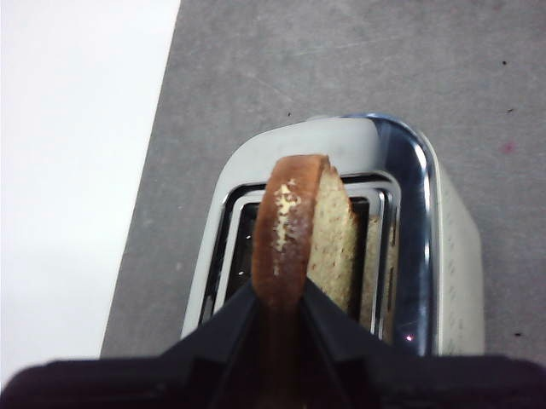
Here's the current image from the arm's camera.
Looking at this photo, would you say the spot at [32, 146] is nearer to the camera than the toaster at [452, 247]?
no
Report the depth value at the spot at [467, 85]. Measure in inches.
about 15.4 in
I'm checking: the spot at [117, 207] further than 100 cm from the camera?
no
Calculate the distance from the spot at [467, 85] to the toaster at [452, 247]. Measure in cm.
about 24.2 cm
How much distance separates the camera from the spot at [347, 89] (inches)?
about 18.7 in
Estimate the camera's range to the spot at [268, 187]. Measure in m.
about 0.111 m
